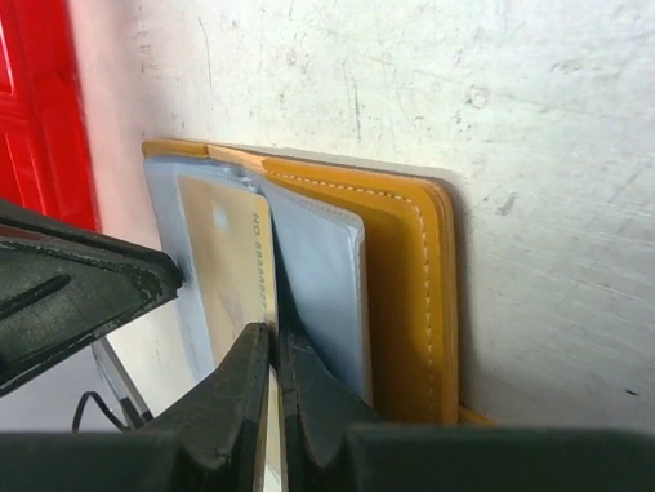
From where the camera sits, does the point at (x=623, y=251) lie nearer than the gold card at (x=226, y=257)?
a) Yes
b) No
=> a)
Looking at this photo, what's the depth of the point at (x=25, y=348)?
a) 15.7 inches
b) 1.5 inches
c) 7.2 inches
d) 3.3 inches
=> c)
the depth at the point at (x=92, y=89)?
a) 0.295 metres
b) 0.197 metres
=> a)
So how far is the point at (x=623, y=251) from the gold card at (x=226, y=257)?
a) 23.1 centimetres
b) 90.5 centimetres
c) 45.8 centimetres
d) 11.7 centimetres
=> d)
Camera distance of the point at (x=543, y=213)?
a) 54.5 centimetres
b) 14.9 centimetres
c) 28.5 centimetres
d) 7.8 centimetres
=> d)
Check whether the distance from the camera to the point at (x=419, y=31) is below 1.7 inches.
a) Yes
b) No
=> b)
